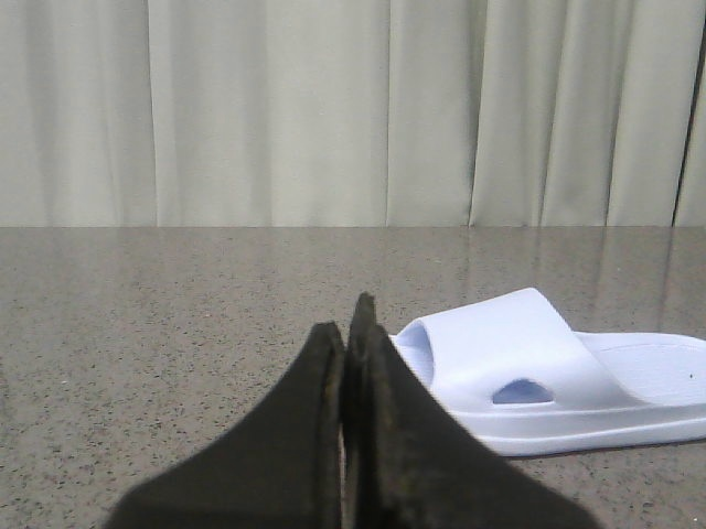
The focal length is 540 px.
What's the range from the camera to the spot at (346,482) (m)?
Around 0.102m.
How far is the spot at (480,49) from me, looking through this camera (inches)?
Around 27.8in.
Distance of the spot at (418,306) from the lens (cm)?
Around 47.6cm.
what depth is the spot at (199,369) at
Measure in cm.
Around 36.4cm.
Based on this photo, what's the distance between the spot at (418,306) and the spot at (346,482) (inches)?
Around 14.9in.
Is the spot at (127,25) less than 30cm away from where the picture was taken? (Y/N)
N.
